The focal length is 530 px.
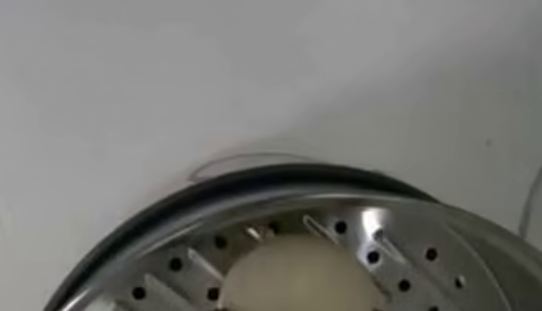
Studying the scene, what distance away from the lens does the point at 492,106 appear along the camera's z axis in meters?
0.444

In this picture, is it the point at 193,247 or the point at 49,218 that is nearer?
the point at 193,247

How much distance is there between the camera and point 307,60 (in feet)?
1.353

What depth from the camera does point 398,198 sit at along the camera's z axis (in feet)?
0.732

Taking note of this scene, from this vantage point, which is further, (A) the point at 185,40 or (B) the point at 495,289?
(A) the point at 185,40

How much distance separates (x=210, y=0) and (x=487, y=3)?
22.4 cm

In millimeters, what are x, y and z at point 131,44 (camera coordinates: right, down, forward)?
(-101, -79, 389)

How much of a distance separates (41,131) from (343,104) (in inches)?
8.95

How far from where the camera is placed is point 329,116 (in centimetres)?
41.9

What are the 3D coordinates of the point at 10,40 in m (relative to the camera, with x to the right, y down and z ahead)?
(-0.182, -0.080, 0.374)

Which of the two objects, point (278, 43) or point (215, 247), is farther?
point (278, 43)

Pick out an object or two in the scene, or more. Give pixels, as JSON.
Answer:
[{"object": "baozi", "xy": [297, 303]}]

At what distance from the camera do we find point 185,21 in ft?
1.296

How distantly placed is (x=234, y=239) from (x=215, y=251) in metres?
0.011

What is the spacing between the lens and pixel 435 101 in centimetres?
43.4

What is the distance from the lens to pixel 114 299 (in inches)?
9.99

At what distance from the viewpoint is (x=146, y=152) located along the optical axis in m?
0.396

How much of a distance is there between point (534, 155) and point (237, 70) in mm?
268
